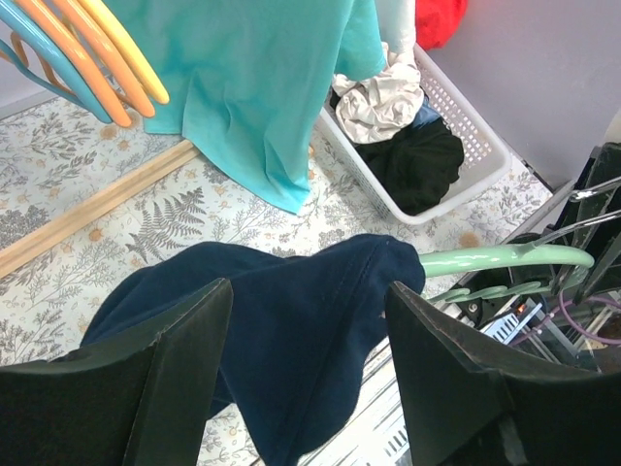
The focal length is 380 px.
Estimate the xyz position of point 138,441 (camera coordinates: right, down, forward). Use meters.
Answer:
(-0.034, 0.040, 0.073)

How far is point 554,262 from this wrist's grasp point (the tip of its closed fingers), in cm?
16.5

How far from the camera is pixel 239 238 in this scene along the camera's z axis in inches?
25.13

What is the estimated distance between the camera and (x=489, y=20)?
765 millimetres

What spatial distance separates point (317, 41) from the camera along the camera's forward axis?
37.3cm

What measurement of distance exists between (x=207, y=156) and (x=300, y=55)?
30.2 centimetres

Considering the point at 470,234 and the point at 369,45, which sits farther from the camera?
the point at 470,234

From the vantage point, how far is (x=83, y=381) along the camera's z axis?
5.5 centimetres

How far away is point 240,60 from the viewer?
0.510m

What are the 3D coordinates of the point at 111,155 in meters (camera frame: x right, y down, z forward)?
(-0.355, -0.145, 0.657)

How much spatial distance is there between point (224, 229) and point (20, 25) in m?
0.457

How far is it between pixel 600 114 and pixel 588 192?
1.843ft

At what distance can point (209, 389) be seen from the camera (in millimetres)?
119

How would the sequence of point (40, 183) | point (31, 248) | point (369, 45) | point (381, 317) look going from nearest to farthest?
1. point (381, 317)
2. point (369, 45)
3. point (31, 248)
4. point (40, 183)

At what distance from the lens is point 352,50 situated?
1.266 ft

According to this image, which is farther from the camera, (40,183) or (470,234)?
(470,234)

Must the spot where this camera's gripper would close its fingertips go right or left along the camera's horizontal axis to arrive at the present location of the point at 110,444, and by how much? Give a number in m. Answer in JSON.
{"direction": "left", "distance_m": 0.032}

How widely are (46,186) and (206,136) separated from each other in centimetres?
27.5

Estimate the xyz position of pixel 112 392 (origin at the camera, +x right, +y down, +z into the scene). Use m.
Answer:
(-0.034, 0.026, 0.062)

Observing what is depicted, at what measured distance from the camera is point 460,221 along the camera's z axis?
2.365ft

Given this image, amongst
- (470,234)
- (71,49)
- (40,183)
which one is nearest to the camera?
(71,49)

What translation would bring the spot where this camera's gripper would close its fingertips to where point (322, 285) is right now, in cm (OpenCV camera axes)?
(0.8, 0.2, 1.1)

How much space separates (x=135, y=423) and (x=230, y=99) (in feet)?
2.086

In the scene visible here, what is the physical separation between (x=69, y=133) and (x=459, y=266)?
2.367 ft

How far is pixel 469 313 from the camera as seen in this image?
0.650m

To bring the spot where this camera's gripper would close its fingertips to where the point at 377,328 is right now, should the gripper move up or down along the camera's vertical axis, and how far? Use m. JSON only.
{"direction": "down", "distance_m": 0.020}

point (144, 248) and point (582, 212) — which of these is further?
point (144, 248)
